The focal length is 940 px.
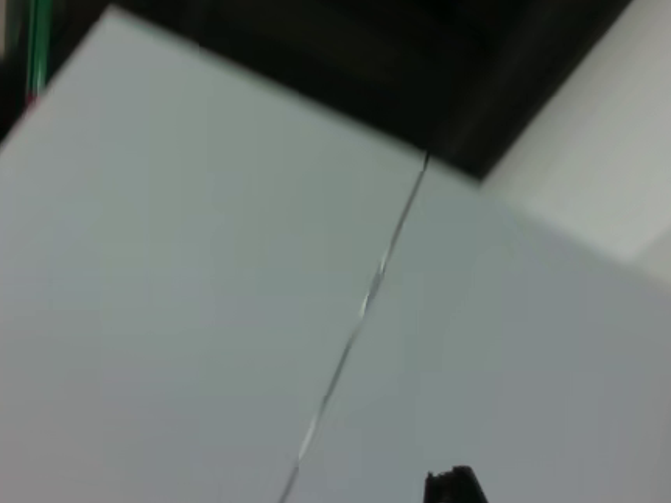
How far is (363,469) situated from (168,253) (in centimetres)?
25.6

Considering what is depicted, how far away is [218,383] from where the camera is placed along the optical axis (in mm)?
795

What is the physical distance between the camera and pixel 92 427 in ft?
2.486

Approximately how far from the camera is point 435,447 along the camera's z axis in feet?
2.683

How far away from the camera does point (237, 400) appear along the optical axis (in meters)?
0.792

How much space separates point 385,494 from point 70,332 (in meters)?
0.297

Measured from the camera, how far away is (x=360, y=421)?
31.91 inches

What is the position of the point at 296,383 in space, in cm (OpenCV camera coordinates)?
(-3.4, 11.5, 81.1)

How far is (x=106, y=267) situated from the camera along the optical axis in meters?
0.823

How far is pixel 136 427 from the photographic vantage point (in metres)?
0.766

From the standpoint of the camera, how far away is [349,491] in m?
0.781

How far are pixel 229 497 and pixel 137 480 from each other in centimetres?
7.5

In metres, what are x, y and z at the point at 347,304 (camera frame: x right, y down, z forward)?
(0.011, 0.049, 0.861)

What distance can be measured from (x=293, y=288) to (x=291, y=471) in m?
0.167

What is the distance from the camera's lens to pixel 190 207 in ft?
2.840

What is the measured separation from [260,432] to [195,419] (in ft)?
0.182

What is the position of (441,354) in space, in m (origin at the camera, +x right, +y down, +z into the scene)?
(0.097, 0.094, 0.866)

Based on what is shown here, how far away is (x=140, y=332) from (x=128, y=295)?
1.44 inches
